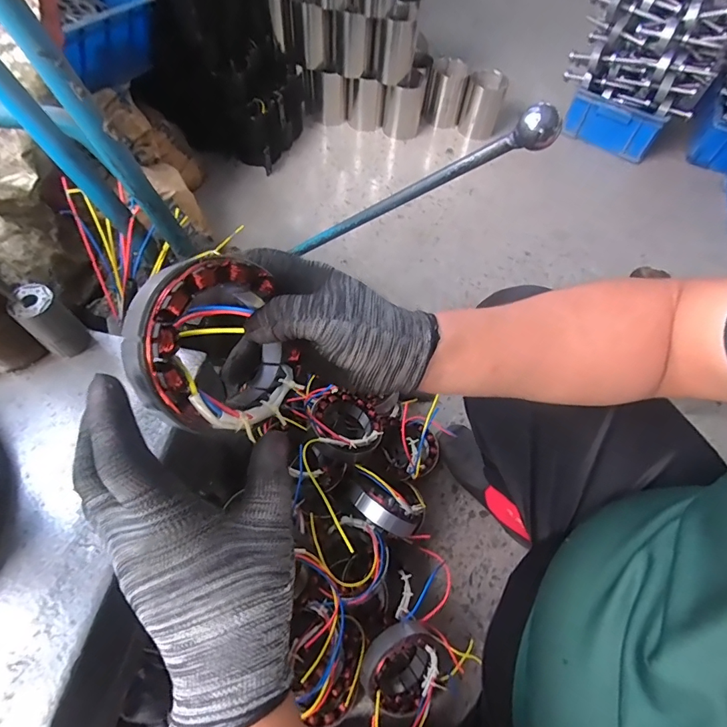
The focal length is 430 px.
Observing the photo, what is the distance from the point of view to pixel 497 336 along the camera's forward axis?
1.076ft

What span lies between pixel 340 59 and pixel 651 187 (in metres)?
1.022

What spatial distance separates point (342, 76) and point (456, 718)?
5.092 feet

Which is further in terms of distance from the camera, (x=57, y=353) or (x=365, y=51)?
(x=365, y=51)

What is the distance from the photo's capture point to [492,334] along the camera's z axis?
0.328 meters

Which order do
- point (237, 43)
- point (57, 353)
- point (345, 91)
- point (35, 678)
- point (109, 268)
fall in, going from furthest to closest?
1. point (345, 91)
2. point (237, 43)
3. point (109, 268)
4. point (57, 353)
5. point (35, 678)

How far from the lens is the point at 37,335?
401 mm

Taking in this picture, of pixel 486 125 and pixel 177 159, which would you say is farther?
pixel 486 125

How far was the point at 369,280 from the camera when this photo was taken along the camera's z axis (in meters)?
1.087

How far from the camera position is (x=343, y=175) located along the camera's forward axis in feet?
4.275

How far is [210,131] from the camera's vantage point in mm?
1295

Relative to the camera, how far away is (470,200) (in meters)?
1.228

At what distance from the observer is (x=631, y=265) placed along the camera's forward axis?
119.7cm

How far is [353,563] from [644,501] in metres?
0.471

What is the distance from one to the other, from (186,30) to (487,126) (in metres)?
0.890

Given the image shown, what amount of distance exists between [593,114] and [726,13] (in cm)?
35.4

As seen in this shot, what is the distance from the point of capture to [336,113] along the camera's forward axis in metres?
1.396

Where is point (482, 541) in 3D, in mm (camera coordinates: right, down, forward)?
(219, 329, 790)

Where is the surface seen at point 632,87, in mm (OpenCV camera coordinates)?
(806, -828, 1283)

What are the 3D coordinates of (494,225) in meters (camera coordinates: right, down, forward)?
(0.365, -0.383, 1.189)

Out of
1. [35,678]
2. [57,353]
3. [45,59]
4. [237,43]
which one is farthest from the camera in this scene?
[237,43]

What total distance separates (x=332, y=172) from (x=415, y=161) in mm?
282

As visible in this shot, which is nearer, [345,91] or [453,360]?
[453,360]
